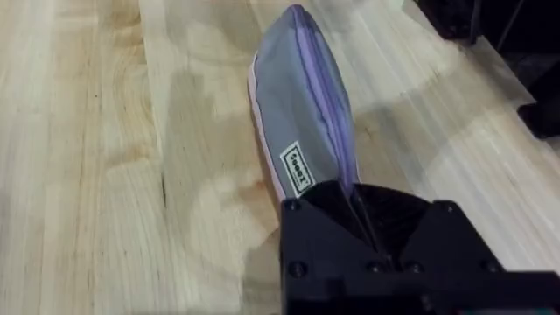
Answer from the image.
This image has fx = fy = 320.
The surface at [12, 191] sits 26.6 centimetres from the camera.
From where the picture was taken, the surface at [135, 195] is about 27.6 centimetres away.
The camera sees the surface at [251, 38] at a depth of 38.6 centimetres.
The camera sees the surface at [330, 12] at a depth of 42.5 centimetres.
Between the surface at [42, 66] and the surface at [399, 71], the one more in the foreground is the surface at [42, 66].
